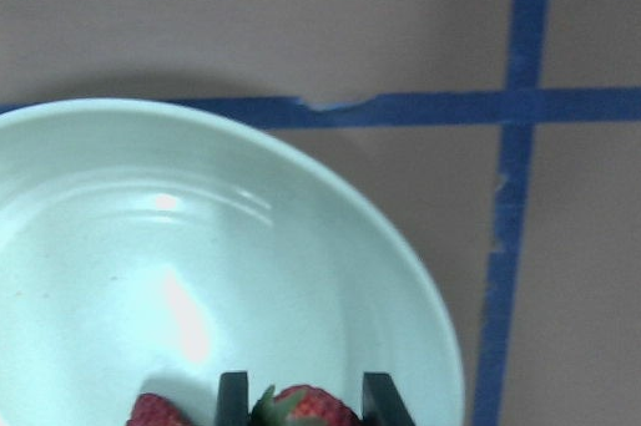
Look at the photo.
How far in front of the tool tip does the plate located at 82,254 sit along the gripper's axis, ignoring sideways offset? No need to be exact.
0.04 metres
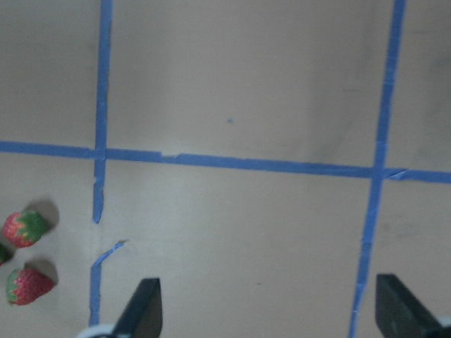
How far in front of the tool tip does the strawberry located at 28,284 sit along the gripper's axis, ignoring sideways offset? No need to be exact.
0.13 metres
